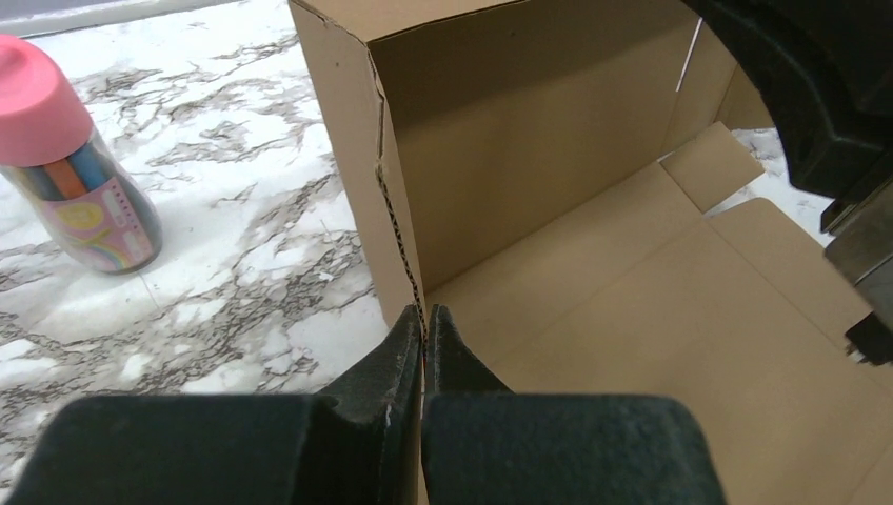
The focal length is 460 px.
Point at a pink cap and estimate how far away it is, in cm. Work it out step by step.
Pixel: (44, 116)
Endpoints: (46, 54), (46, 163)
Size in the image = 163 - 54 = 109 px
Physical size ~ 4.4 cm
Depth = focal length * physical size / size in the image = 460 * 4.4 / 109 = 18.6 cm
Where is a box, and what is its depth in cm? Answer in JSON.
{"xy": [510, 107], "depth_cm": 24.1}
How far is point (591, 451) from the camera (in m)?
0.03
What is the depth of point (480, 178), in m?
0.26
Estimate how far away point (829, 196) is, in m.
0.13
